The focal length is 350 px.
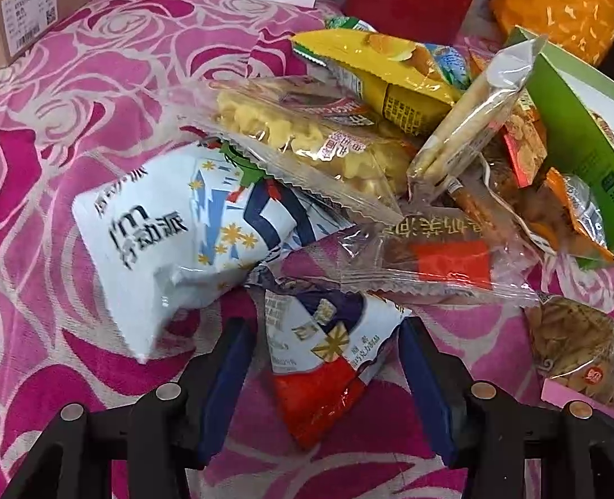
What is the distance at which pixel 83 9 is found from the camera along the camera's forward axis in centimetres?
23.4

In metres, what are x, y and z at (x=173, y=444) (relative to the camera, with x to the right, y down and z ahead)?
(-0.030, 0.043, 0.063)

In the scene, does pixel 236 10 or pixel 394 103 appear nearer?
pixel 394 103

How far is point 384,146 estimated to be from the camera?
122mm

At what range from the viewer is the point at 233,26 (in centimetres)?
23.2

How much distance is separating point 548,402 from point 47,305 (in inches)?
8.91

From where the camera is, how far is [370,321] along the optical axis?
0.330 feet

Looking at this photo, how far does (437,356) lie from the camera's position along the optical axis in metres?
0.092

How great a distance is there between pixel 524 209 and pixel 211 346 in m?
0.164

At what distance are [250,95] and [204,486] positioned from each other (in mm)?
140

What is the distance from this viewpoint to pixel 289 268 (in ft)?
0.465

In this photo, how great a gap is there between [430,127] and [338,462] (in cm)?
14.1

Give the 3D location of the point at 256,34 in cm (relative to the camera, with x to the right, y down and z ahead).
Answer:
(-4.1, -16.5, 22.8)

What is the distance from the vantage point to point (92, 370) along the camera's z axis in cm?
10.4

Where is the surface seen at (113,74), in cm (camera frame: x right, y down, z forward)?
(-13.2, -11.5, 18.3)

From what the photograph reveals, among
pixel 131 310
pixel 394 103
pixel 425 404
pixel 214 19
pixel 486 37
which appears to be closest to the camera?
pixel 425 404

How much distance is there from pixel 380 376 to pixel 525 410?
62 mm

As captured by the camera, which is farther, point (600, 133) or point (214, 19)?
point (214, 19)

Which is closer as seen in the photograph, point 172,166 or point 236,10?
point 172,166

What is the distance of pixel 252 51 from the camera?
0.201 m

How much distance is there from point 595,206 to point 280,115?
0.171 m

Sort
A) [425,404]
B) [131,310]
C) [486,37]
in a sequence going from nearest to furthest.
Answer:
[425,404], [131,310], [486,37]

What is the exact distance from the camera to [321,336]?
0.097 m
